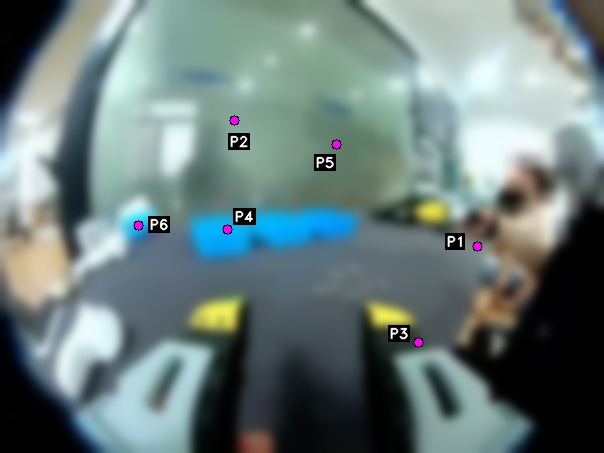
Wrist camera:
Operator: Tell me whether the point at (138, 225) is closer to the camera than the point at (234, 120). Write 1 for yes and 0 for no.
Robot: 1
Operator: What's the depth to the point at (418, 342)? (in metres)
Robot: 0.065 m.
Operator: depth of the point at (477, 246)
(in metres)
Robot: 0.494 m.
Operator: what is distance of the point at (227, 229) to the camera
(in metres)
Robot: 0.429 m.
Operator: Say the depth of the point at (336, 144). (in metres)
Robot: 0.892 m.
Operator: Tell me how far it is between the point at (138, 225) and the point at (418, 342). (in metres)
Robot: 0.648 m.
